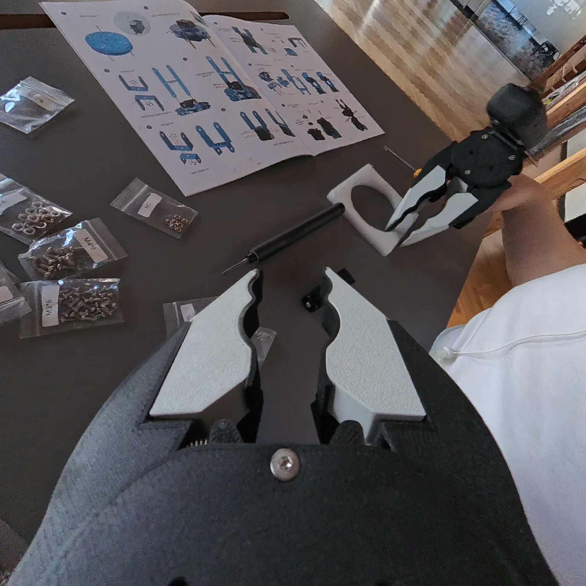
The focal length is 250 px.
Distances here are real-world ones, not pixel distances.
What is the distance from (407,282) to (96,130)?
0.40m

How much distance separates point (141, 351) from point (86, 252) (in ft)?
0.30

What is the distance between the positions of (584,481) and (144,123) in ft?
1.58

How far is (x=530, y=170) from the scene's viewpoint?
413.1 cm

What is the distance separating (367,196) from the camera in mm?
379

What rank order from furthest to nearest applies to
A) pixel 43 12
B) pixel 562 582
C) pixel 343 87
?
pixel 343 87, pixel 43 12, pixel 562 582

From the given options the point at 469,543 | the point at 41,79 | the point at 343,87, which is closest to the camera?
the point at 469,543

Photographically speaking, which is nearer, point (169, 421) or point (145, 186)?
point (169, 421)

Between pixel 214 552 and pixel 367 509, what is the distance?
2.7cm

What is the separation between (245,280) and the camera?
0.12m

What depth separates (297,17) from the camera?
1.677ft

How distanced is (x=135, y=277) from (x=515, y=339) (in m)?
0.35

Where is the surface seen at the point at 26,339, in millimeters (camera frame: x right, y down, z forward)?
(-185, 32, 170)

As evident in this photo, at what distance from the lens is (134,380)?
0.236ft

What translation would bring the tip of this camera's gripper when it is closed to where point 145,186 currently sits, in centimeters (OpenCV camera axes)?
(-14.6, -9.1, 9.2)

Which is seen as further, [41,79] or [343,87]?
[343,87]

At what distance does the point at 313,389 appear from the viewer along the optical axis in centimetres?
23.5

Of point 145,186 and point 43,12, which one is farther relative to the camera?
point 43,12

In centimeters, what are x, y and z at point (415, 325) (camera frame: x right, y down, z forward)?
(15.8, 4.2, 31.7)

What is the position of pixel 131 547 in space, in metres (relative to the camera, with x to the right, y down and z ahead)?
(-0.027, 0.042, 0.040)

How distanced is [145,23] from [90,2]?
60mm

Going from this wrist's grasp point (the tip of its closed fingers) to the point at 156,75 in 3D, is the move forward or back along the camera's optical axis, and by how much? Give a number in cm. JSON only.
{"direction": "forward", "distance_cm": 14.5}

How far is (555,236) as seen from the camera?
1.151 ft

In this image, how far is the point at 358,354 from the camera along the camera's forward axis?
80mm

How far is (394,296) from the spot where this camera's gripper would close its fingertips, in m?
0.22

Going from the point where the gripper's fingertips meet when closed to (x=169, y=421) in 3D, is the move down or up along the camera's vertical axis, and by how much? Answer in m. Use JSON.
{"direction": "down", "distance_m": 0.047}

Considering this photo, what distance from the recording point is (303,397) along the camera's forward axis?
22.9 centimetres
